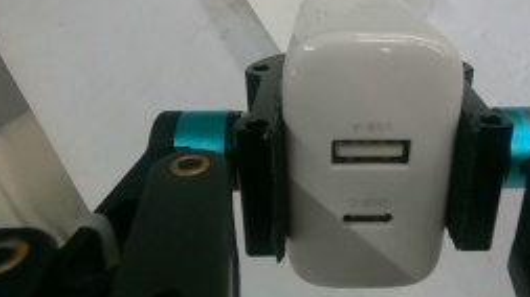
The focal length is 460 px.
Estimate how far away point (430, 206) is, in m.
0.096
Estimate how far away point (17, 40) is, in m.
0.316
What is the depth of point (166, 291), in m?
0.051
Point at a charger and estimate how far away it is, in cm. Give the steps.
Pixel: (371, 74)
Edges: (285, 138), (453, 138)
Size in pixels = 453 - 285 = 168 px
Physical size ≈ 3.3 cm
Depth = focal length * physical size / size in pixels = 460 * 3.3 / 168 = 9.0 cm
